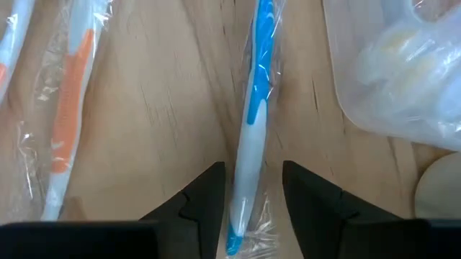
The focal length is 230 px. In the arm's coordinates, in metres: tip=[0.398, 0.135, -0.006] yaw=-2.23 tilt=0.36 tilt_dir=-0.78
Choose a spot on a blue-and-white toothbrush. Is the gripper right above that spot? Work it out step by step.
Blue-and-white toothbrush: at (253, 122)
Going straight down, the gripper lands at: (258, 169)
Gap right in the image ≈ -0.002 m
Gap up in the image ≈ 0.021 m
Image right, in the arm's axes = (cos(yaw), sin(yaw)) = (cos(-2.23), sin(-2.23)) = (-0.612, -0.790)
Image up, in the arm's axes = (-sin(yaw), cos(yaw)) = (0.790, -0.612)
Move = gap right × image right + gap up × image up = -0.002 × (-0.612, -0.790) + 0.021 × (0.790, -0.612) = (0.018, -0.011) m
Target = tip + move = (0.398, 0.135) + (0.018, -0.011) = (0.416, 0.124) m
Length of the move = √(0.018² + (-0.011)²) = 0.021 m
Lined up (within 0.02 m)? 0.021 ≥ 0.02, so no
